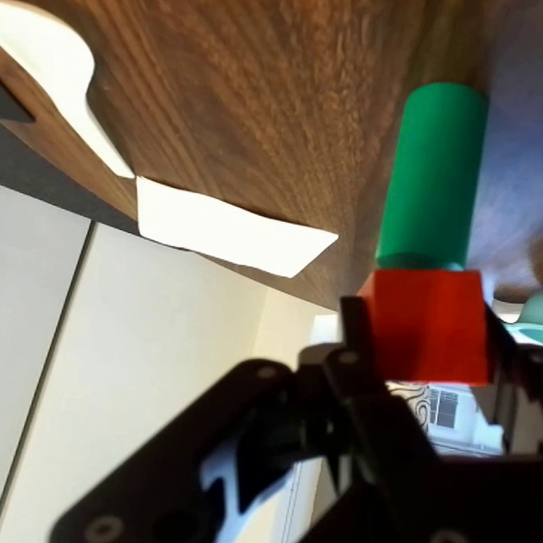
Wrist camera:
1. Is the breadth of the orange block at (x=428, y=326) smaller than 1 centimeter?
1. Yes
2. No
2.
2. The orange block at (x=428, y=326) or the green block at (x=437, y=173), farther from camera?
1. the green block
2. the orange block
1.
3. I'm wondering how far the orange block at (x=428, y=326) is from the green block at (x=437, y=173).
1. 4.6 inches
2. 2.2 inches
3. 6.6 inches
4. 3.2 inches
2.
